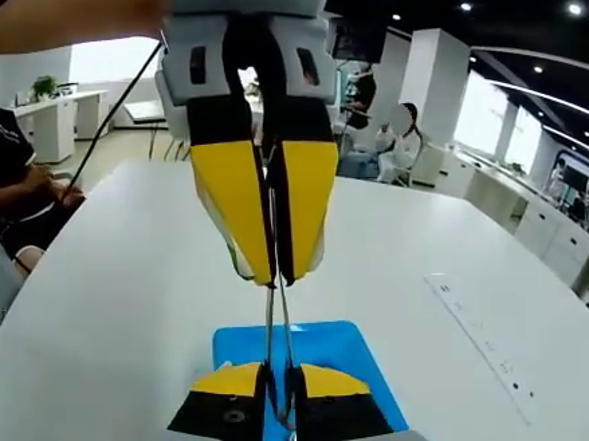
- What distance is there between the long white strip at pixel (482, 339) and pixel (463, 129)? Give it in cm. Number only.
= 493.9
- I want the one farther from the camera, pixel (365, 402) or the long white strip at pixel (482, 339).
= long white strip at pixel (482, 339)
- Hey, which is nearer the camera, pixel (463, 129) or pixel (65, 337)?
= pixel (65, 337)
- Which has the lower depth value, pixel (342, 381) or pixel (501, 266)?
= pixel (342, 381)
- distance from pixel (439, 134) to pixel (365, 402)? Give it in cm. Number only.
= 445.1
